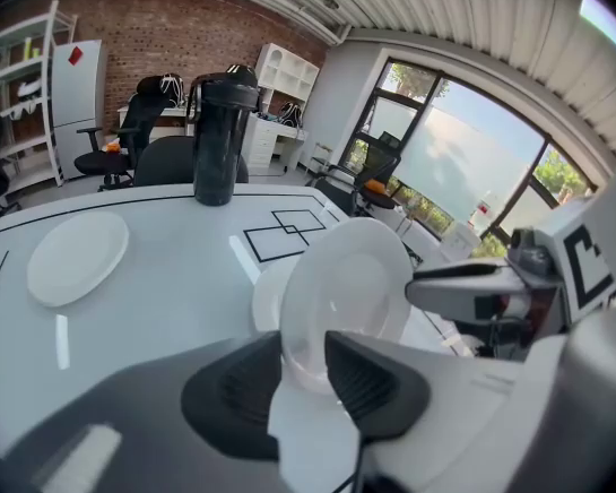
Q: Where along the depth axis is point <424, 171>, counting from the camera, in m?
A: Point <424, 171> sits about 2.112 meters away.
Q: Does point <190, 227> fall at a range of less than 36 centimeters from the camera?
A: yep
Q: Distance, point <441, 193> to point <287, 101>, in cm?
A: That's roughly 289.0 centimeters.
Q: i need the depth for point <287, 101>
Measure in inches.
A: Point <287, 101> sits about 95.3 inches away.
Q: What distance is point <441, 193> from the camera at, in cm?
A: Roughly 205.0 centimeters from the viewpoint.
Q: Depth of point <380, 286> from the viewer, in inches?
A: Estimated at 5.6 inches.
